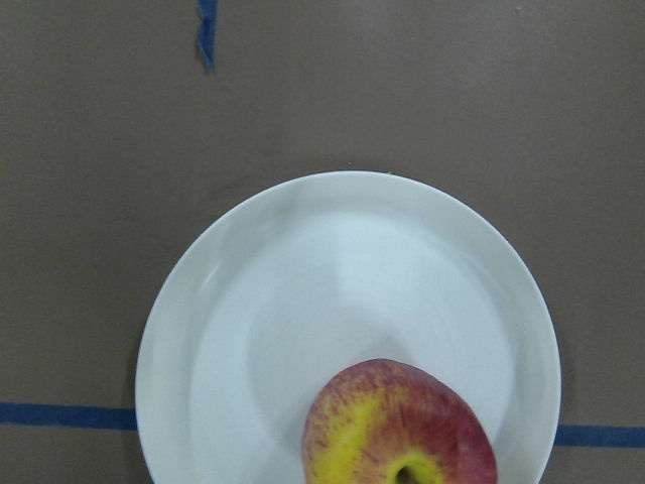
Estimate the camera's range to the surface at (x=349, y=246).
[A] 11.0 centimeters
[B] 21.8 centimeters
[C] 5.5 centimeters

B

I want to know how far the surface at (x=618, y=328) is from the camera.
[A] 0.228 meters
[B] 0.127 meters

A

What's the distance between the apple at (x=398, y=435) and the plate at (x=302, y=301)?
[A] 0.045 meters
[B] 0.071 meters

B

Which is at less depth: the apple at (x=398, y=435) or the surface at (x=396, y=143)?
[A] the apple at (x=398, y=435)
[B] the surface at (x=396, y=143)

A

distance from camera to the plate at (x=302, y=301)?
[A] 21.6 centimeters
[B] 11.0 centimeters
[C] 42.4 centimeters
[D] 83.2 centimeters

A

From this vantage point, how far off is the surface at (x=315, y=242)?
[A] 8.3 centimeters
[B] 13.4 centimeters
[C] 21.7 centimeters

C

